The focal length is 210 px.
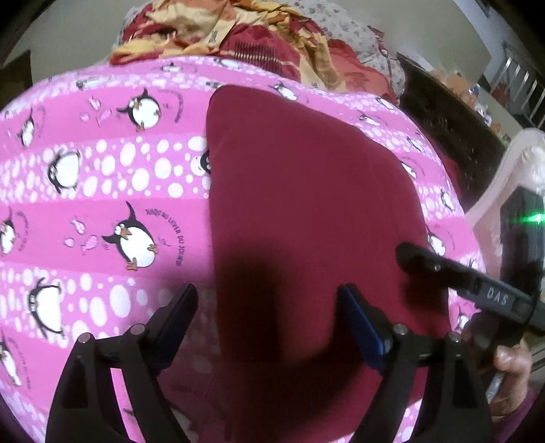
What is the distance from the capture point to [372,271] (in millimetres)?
127

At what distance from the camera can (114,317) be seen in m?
0.11

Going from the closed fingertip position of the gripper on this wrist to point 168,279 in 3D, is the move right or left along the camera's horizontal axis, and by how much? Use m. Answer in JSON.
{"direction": "left", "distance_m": 0.075}

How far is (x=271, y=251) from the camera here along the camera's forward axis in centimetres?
12.0

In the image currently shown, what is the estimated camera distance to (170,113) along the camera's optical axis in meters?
0.17

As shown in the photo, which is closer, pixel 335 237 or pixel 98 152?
pixel 335 237

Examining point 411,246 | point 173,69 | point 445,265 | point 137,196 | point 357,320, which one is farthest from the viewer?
point 173,69

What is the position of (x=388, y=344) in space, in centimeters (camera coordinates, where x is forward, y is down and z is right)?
(6.2, 4.5, 4.6)

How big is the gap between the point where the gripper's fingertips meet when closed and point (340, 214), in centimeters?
6.6

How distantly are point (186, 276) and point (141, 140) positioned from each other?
0.14m

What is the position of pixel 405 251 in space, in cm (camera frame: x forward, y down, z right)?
(13.7, 1.8, 10.6)

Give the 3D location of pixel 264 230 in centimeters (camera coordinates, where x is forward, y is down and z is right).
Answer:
(12.4, 0.2, -0.3)

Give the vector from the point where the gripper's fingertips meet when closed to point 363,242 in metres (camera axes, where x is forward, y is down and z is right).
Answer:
(0.003, -0.025, 0.065)

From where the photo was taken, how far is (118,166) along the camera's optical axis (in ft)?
0.52

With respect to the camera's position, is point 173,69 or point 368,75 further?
point 368,75

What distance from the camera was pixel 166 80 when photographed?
0.614 ft

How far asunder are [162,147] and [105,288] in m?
0.13

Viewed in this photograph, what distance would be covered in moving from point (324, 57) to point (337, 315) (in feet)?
2.65

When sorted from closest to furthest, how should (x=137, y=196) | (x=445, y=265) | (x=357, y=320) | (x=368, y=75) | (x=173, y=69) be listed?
(x=357, y=320)
(x=445, y=265)
(x=137, y=196)
(x=173, y=69)
(x=368, y=75)

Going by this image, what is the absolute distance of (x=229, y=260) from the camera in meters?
0.12

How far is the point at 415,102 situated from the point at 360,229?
1169mm

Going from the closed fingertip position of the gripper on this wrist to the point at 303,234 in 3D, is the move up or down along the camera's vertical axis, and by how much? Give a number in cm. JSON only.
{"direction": "up", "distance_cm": 3.1}

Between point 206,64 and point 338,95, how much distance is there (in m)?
0.29

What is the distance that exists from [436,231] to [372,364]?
300 mm

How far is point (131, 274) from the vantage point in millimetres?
132

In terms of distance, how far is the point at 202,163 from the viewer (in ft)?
0.57

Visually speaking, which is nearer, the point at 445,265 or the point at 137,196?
the point at 445,265
